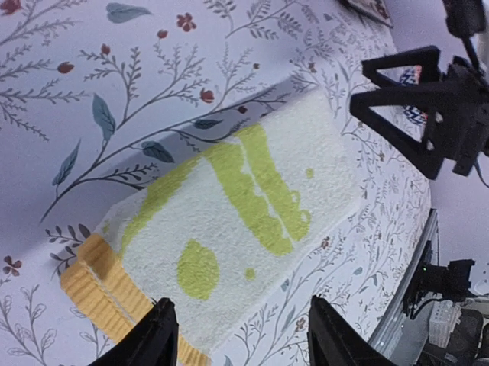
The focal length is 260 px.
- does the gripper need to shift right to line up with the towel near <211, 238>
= no
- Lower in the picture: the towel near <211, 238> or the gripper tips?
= the gripper tips
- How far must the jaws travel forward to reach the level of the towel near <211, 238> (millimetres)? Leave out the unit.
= 65
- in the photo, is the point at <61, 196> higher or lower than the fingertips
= higher
